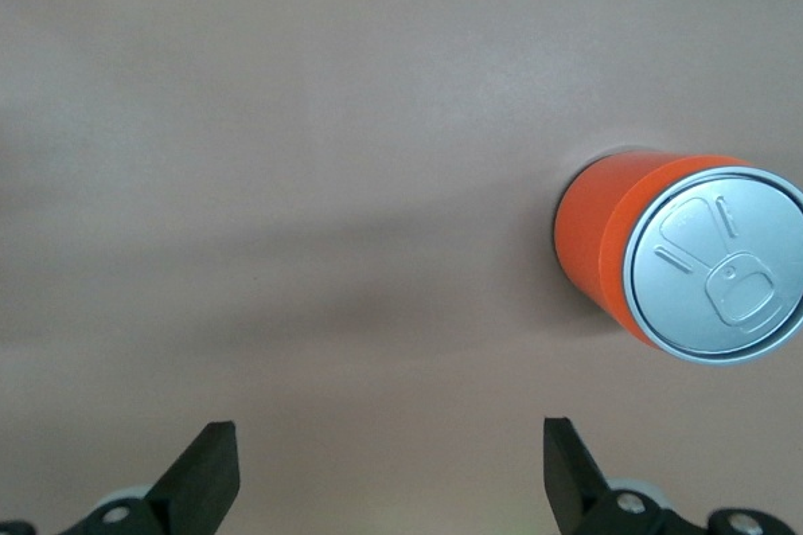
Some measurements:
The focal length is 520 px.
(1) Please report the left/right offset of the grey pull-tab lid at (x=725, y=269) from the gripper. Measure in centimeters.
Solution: 25.5 centimeters right, approximately.
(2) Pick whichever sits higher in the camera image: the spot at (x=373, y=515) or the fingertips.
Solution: In the camera image, the fingertips appear higher than the spot at (x=373, y=515).
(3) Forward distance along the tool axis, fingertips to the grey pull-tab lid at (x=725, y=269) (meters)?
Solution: It's 0.254 meters.
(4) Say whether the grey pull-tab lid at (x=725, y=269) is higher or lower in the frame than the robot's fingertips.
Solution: The grey pull-tab lid at (x=725, y=269) is higher in the frame.
